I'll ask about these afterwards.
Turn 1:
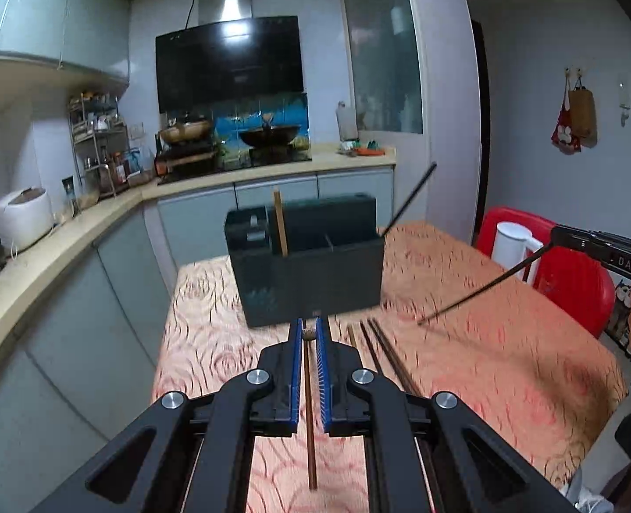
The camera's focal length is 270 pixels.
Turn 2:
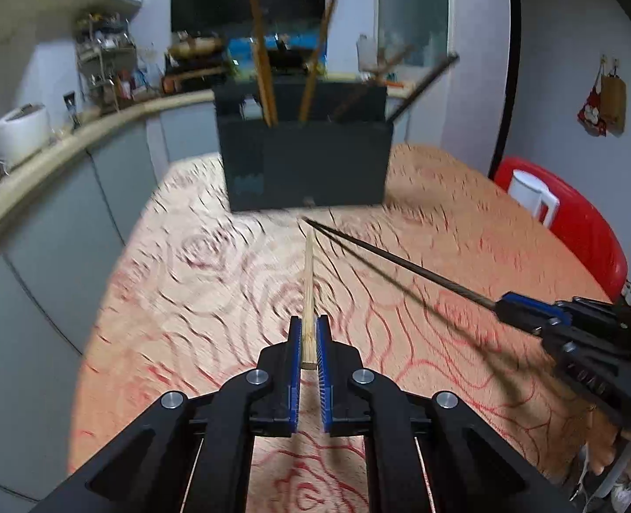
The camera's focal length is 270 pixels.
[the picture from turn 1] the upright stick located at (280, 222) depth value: 31 centimetres
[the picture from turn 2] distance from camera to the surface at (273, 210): 35 centimetres
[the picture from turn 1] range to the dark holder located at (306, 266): 35 centimetres
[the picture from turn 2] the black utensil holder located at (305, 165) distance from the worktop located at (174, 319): 22 centimetres
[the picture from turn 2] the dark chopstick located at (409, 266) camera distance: 26 centimetres
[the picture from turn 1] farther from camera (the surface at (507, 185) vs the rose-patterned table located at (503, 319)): the surface at (507, 185)
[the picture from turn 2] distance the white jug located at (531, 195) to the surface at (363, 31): 137 centimetres
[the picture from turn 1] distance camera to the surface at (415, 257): 55 centimetres
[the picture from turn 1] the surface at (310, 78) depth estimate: 142 centimetres
